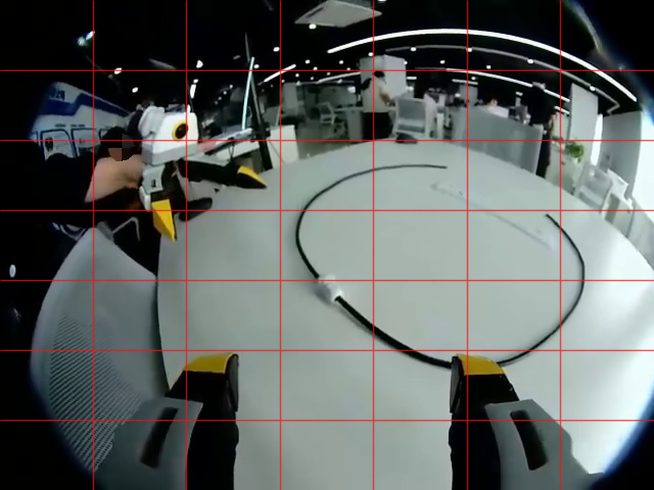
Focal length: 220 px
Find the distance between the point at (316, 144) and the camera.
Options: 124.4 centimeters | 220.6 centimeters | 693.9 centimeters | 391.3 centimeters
391.3 centimeters
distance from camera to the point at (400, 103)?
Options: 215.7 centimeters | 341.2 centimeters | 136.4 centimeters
215.7 centimeters
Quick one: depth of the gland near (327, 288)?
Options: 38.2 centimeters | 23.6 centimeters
23.6 centimeters
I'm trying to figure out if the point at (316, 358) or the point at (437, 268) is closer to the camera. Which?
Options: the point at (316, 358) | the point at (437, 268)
the point at (316, 358)
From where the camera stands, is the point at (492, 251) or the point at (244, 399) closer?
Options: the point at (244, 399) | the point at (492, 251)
the point at (244, 399)
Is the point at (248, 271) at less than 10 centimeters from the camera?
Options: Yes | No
No
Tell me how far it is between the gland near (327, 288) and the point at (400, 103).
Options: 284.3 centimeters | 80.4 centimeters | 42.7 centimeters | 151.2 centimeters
284.3 centimeters
